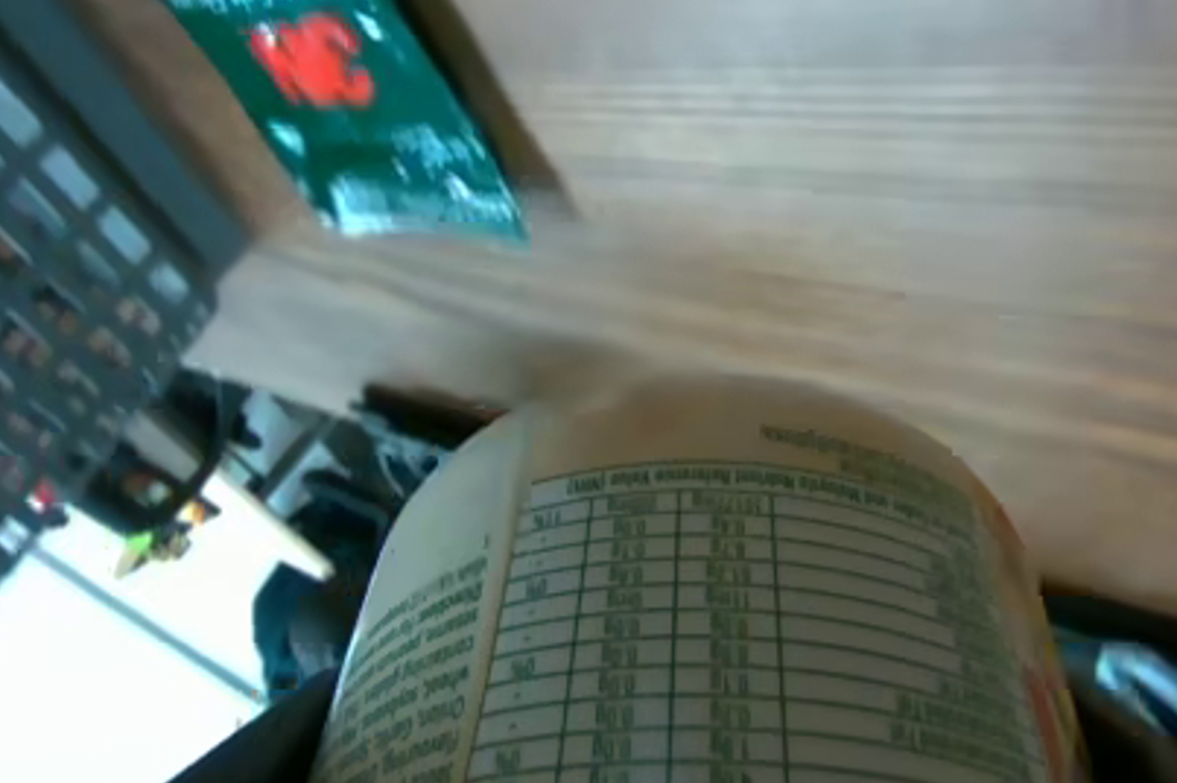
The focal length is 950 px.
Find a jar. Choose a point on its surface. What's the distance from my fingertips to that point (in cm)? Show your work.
Where the fingertips would meet: pixel (707, 719), depth ~ 9.5 cm
Jar: pixel (719, 667), depth ~ 6.4 cm
Forward = object depth - fingertip depth = 6.4 - 9.5 = -3.1 cm
Right of the fingertips ~ 0.1 cm
Down from the fingertips ~ -1.5 cm
Distance = sqrt(forward**2 + right**2 + down**2) = sqrt((-3.1)**2 + 0.1**2 + (-1.5)**2) = 3.4 cm
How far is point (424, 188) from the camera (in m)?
0.343
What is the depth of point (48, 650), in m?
2.260
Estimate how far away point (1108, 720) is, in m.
0.081
